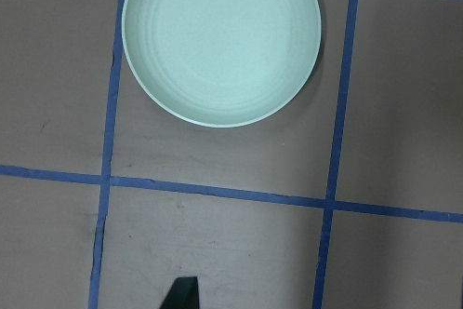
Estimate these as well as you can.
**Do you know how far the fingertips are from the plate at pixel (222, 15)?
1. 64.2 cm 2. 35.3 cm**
2

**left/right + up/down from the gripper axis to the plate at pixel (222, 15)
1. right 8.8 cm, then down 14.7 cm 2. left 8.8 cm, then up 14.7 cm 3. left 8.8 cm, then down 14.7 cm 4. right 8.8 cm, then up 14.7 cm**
2

